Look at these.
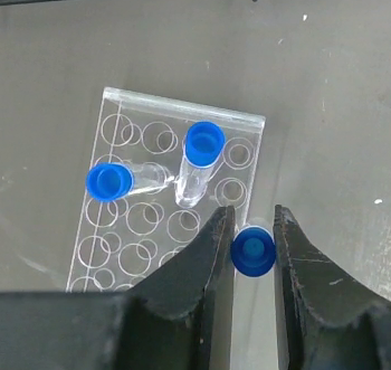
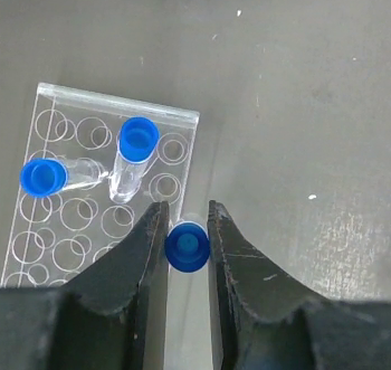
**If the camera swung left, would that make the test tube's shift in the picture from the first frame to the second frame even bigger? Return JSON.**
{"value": "no"}

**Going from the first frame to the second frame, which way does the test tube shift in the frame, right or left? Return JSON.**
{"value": "left"}

